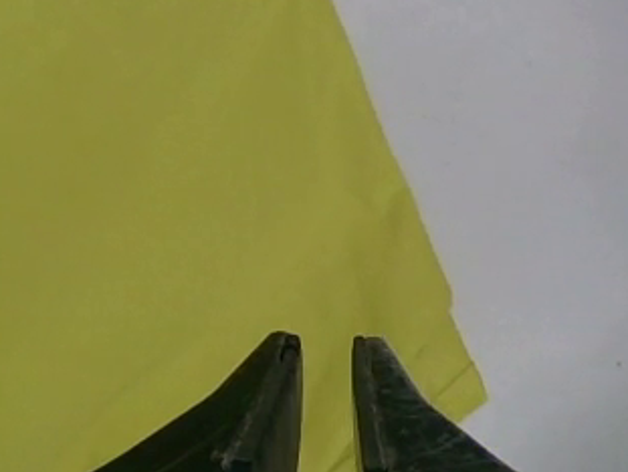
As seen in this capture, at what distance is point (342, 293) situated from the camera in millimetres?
358

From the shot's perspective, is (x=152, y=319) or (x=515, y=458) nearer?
(x=152, y=319)

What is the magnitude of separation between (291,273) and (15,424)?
12.7 centimetres

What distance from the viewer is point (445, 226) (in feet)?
1.312

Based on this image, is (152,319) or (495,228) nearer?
(152,319)

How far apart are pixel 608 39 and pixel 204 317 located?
0.985 ft

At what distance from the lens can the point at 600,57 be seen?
46.1cm

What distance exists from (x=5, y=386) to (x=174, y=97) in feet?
0.422

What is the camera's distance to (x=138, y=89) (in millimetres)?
318

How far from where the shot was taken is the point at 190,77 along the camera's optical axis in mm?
328

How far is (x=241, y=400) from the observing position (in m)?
0.106

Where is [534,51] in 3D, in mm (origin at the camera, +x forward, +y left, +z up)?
(438, -123, 103)

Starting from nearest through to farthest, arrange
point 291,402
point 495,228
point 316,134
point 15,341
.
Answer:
point 291,402
point 15,341
point 316,134
point 495,228

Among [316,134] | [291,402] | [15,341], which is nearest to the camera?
[291,402]

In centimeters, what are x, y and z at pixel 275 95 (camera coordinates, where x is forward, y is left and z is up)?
(34.8, 1.6, 6.1)

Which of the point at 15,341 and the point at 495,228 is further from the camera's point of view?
the point at 495,228

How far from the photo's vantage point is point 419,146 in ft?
1.306

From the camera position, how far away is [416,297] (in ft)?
1.223

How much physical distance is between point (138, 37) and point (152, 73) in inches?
0.59

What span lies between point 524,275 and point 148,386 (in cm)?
21.0

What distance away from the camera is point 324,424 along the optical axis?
34.1 centimetres

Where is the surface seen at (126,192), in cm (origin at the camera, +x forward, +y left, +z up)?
(31.3, 7.3, 1.7)

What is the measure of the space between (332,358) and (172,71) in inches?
5.47
